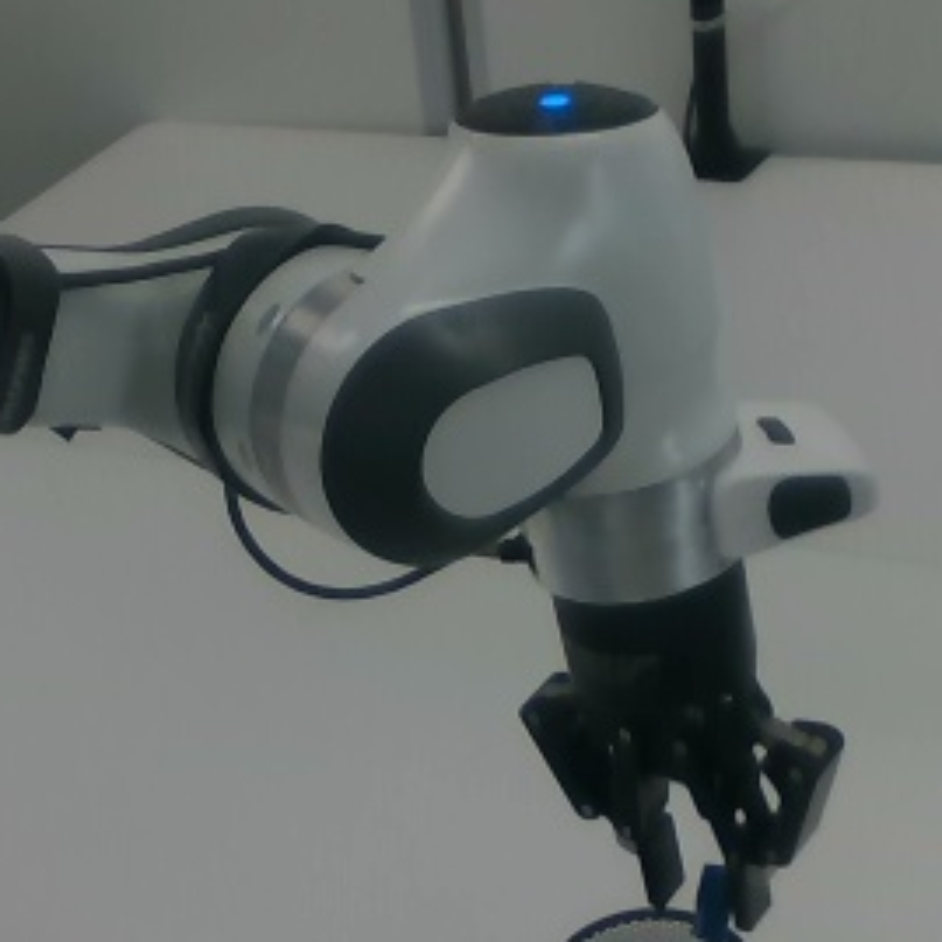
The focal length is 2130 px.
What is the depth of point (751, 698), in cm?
81.7
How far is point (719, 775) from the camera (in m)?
0.834
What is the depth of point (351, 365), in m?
0.666
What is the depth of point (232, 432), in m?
0.717
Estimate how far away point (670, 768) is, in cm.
84.8
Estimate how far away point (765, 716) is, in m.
0.822
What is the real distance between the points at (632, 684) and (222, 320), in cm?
20.8
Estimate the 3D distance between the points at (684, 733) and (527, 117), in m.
0.257
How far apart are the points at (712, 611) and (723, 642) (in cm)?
1.6
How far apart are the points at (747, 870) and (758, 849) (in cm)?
1.5
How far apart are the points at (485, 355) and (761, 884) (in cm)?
29.9
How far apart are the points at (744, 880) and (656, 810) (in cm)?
4.8
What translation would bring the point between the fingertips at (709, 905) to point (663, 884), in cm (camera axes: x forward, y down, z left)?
0.2, -0.9, 1.9
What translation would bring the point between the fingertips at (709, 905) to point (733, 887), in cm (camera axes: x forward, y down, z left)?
-3.2, -1.2, -0.5
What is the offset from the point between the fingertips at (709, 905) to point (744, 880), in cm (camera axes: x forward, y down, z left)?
-3.2, -1.4, -1.0
